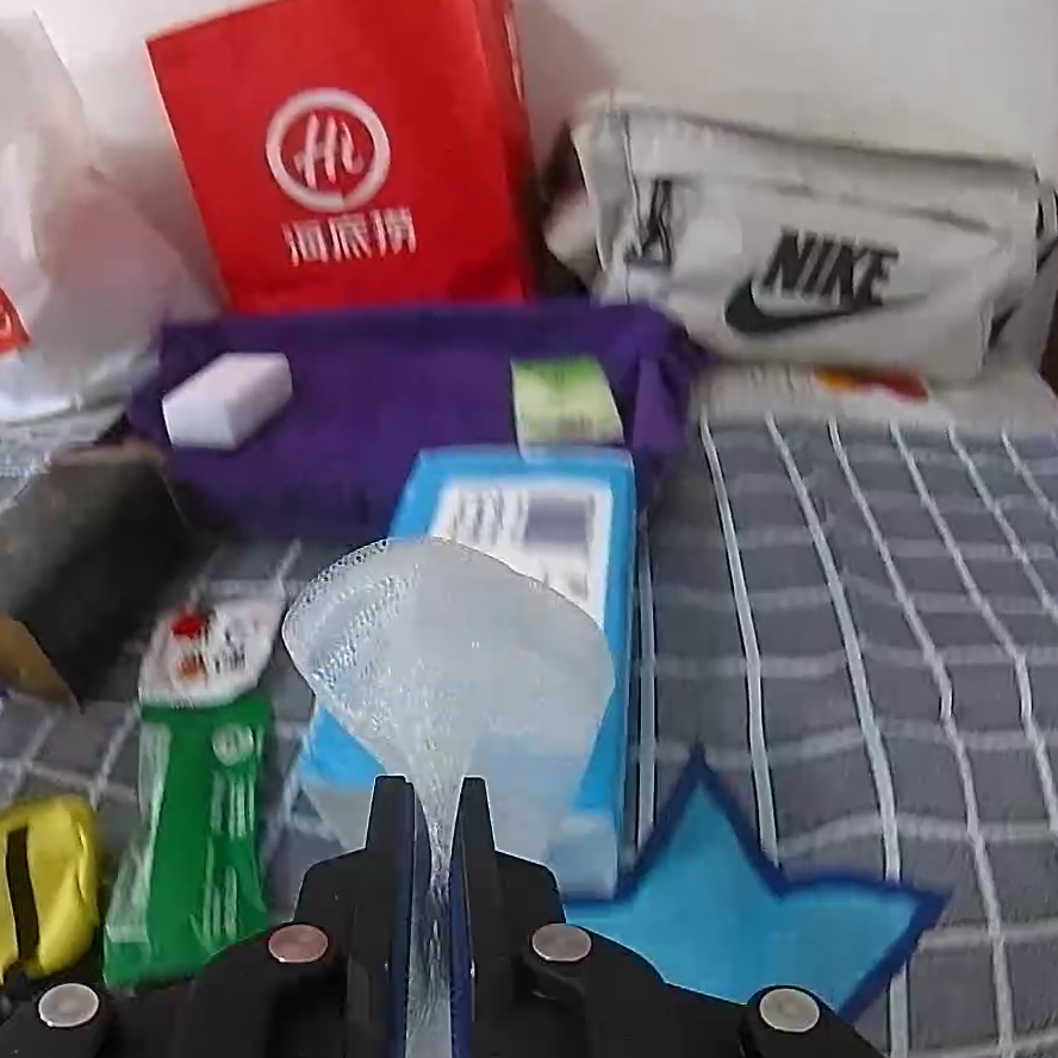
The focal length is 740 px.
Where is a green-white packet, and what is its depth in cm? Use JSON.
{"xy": [566, 402], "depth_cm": 36.0}
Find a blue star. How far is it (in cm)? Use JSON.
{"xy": [722, 909], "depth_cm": 20.1}
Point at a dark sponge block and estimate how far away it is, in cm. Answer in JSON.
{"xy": [68, 564], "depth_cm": 29.2}
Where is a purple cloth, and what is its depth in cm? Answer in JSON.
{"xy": [389, 396], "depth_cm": 45.1}
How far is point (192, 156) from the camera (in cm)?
42.9
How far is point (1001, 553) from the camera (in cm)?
28.5
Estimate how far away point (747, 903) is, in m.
0.200
